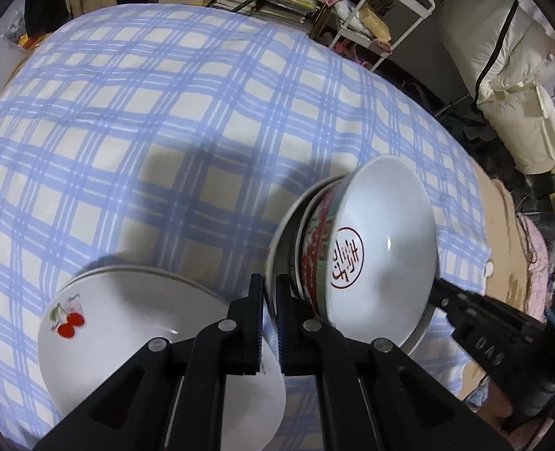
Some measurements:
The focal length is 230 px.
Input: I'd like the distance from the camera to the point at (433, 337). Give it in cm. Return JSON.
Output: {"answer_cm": 21.4}
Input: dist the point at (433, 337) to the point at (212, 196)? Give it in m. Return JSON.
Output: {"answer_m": 0.303}
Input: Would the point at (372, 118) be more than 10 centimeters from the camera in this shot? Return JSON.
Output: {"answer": true}
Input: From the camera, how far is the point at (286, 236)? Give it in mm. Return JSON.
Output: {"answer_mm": 124}
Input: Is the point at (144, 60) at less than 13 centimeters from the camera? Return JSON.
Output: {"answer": false}
